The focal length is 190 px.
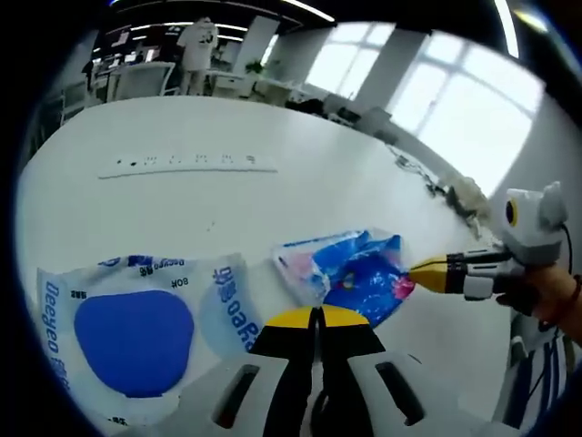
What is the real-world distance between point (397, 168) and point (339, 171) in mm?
432

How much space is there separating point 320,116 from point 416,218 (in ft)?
6.938

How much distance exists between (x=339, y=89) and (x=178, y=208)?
11.464 feet

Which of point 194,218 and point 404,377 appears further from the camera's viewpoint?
point 194,218

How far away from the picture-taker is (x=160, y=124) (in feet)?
0.944

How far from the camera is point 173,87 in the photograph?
132.8 cm

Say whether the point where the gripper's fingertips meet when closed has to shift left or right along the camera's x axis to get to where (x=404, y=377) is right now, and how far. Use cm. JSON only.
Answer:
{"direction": "right", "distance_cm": 3.4}

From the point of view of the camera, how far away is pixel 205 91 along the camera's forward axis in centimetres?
187.9

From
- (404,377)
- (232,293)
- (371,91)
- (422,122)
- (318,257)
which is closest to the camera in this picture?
(404,377)

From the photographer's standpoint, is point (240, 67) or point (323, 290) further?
point (240, 67)

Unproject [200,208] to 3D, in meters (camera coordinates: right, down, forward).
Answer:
(-0.118, -0.017, 0.185)

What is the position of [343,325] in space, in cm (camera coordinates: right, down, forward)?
(1.7, 5.1, 8.7)

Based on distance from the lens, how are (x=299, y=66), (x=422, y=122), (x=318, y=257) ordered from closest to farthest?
1. (x=318, y=257)
2. (x=422, y=122)
3. (x=299, y=66)

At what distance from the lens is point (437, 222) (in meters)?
0.463

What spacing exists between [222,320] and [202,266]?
0.046 m

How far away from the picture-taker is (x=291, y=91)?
2.359m

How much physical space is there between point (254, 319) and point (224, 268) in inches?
1.96

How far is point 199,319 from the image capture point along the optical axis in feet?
0.344

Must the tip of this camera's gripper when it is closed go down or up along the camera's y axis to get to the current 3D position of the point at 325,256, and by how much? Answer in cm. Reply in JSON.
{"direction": "up", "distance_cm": 2.2}

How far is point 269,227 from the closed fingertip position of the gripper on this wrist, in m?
0.104

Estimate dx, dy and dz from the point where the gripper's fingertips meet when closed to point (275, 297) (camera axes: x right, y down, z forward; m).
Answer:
(-0.026, 0.010, 0.027)

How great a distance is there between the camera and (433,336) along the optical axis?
173 millimetres

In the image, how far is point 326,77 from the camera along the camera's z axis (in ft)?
9.453

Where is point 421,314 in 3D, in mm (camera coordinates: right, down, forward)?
(141, 113, 194)

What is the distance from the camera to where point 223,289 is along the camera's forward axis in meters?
0.124

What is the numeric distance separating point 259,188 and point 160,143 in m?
0.214

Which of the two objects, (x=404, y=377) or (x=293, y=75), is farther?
(x=293, y=75)
